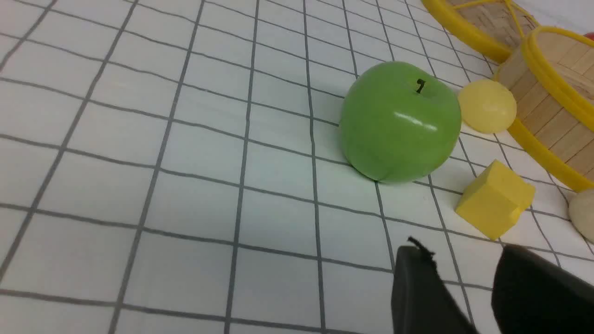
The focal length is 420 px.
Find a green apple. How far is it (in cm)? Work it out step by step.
Pixel: (401, 121)
Opposite edges: (371, 178), (425, 72)
Size in pixels = √((425 − 371)² + (178 − 72)²) = 119 px
True size ≈ 7.7 cm
Depth = focal length × true size ÷ size in pixels = 420 × 7.7 ÷ 119 = 27.2 cm
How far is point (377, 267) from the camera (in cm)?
24.4
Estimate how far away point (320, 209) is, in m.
0.257
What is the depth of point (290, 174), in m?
0.266
